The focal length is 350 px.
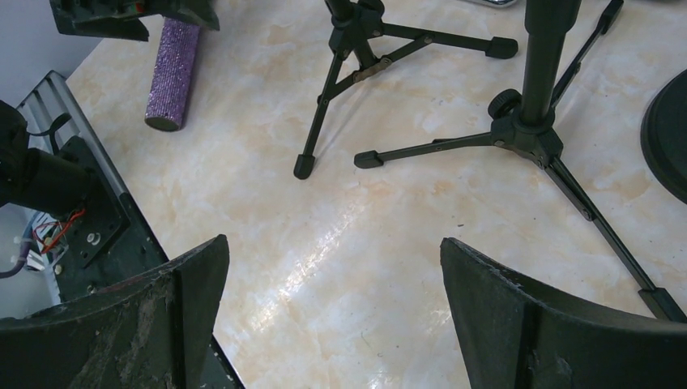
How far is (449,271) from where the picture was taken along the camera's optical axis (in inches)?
5.49

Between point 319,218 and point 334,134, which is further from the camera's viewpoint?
point 334,134

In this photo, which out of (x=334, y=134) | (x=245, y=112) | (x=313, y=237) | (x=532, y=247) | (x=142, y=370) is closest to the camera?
(x=142, y=370)

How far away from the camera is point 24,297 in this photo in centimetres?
38.8

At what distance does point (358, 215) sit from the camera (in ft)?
0.896

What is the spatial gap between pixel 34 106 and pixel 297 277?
57.6 centimetres

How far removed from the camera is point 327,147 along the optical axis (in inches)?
12.11

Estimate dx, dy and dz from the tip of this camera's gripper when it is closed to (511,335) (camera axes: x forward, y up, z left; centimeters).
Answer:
(-6.0, -1.5, -4.7)

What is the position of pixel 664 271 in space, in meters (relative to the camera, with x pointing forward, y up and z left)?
(0.190, -0.041, -0.176)

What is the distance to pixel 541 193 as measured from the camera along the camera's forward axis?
0.228 meters

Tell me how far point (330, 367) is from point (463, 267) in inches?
6.28

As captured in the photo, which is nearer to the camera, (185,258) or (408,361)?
(185,258)

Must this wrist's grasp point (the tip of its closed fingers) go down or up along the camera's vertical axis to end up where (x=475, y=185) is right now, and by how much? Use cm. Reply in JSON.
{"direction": "up", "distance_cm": 2.9}

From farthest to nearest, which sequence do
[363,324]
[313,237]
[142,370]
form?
[313,237]
[363,324]
[142,370]

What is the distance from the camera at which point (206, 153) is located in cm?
36.6

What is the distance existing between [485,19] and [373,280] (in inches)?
9.20

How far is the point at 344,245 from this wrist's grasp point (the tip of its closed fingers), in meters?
0.121

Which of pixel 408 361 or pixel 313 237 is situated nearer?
pixel 408 361

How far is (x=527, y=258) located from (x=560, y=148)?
0.069 metres

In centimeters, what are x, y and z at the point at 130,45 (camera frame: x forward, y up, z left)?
(50.8, 22.2, 31.2)

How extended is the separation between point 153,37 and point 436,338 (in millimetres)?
528

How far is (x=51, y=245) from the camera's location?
1.264 feet

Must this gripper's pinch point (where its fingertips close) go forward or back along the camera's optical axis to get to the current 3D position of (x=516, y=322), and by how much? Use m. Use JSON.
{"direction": "back", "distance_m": 0.063}

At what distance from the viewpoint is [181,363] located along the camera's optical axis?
10.4 cm

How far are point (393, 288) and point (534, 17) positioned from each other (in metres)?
0.177

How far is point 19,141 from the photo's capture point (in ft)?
1.090

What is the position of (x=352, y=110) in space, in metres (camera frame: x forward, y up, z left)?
(0.311, 0.077, -0.008)
